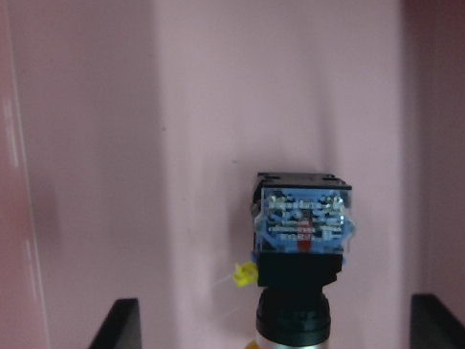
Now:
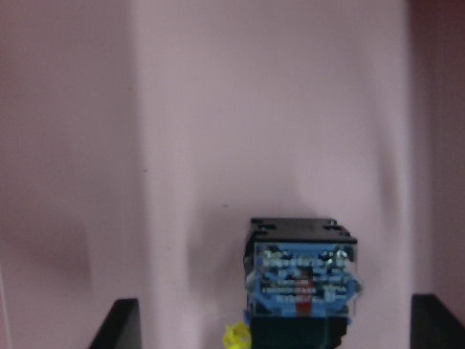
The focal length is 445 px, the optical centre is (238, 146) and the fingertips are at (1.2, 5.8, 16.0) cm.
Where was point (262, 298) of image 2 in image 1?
[268, 237]
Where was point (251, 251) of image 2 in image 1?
[258, 198]
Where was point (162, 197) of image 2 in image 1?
[178, 153]
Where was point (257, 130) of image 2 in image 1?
[265, 94]
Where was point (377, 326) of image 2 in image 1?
[369, 270]
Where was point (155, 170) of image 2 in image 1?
[172, 129]
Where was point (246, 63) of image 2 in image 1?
[255, 33]
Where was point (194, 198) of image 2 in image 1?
[207, 154]
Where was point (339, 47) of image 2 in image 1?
[338, 18]
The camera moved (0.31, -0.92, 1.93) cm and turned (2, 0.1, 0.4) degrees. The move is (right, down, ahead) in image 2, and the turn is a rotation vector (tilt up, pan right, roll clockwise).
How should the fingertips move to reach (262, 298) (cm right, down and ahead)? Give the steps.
Match in image 1: (268, 237)
Lens distortion: small
Corrected for the turn = (268, 237) rotated by (-2, -0.1, -0.4) degrees = (268, 253)
Shift in y = 253 − 298 = -45 px
Pixels from centre = 253 − 146 = 107 px
Depth = (focal length × move down − pixels from centre × move ahead) / shift = (445 × (-0.92) − 107 × 1.93) / (-45) = (-409.4 − 206.51) / (-45) = -615.91 / (-45) = 13.7 cm
Right of the camera = (x − centre x) × depth / focal length = (262 − 238) × 13.7 / 445 = 0.7 cm
Down from the camera = (y − centre y) × depth / focal length = (298 − 146) × 13.7 / 445 = 4.7 cm
Offset = (right, down, depth) − fingertips = (0.7, 4.7, 13.7) − (1.2, 5.8, 16.0) = (-0.5, -1.1, -2.3) cm
Between the fingers? maybe
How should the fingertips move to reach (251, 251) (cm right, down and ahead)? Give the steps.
Match in image 1: (258, 198)
Lens distortion: small
Corrected for the turn = (258, 198) rotated by (-2, -0.1, -0.4) degrees = (258, 214)
Shift in y = 214 − 251 = -37 px
Pixels from centre = 214 − 146 = 68 px
Depth = (focal length × move down − pixels from centre × move ahead) / shift = (445 × (-0.92) − 68 × 1.93) / (-37) = (-409.4 − 131.24) / (-37) = -540.64 / (-37) = 14.6 cm
Right of the camera = (x − centre x) × depth / focal length = (251 − 238) × 14.6 / 445 = 0.4 cm
Down from the camera = (y − centre y) × depth / focal length = (251 − 146) × 14.6 / 445 = 3.4 cm
Offset = (right, down, depth) − fingertips = (0.4, 3.4, 14.6) − (1.2, 5.8, 16.0) = (-0.8, -2.4, -1.4) cm
Between the fingers? no
